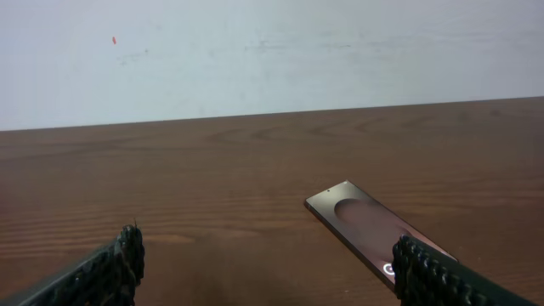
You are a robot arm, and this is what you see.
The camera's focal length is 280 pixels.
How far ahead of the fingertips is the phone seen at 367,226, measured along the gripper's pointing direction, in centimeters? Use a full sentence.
Projected onto the approach axis, the distance from the fingertips to the phone seen at 367,226 comes to 17.6 cm.

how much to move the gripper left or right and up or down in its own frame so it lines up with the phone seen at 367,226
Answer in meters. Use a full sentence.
The alignment correction needed for the phone seen at 367,226 in the gripper's frame is 0.107 m to the right and 0.142 m down.

